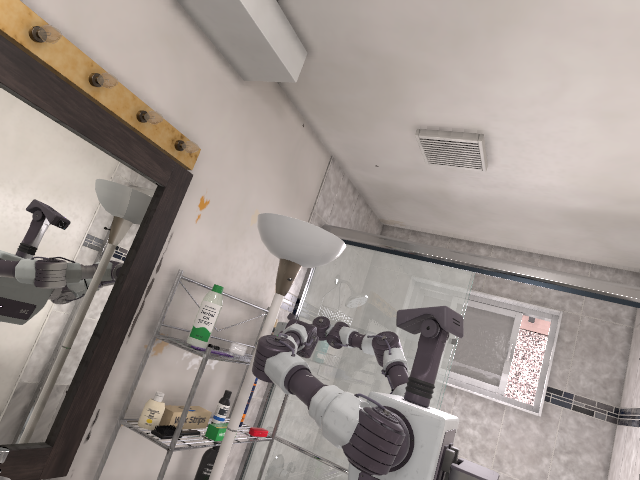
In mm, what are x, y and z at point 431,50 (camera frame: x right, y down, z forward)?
(321, -546, 1298)

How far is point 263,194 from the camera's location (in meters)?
1.808

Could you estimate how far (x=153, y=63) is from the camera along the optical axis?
1.244m

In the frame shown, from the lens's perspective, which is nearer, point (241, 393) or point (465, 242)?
point (241, 393)

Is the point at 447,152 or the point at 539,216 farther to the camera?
the point at 539,216

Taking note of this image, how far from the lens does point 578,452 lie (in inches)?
87.65

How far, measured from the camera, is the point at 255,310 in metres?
1.918

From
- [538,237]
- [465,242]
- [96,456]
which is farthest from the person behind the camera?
[465,242]

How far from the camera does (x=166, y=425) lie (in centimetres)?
135.6

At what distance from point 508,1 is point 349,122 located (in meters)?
0.867

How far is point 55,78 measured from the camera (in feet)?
3.270

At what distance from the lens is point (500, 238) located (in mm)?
2574

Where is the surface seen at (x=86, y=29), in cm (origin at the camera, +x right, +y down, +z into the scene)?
(-55.2, -49.8, 106.5)

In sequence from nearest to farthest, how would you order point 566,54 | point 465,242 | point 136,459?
1. point 566,54
2. point 136,459
3. point 465,242

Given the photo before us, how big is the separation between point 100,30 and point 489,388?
2.475 m

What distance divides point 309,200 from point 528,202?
0.993 metres

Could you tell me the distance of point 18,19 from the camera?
91.2 centimetres

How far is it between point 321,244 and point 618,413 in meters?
1.947

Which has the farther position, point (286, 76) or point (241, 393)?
point (286, 76)

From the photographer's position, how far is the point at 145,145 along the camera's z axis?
4.057ft

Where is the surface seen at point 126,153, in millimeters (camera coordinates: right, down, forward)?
(-511, -228, 1190)

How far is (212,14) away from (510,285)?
7.009 feet

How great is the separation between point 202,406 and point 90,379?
23.22 inches
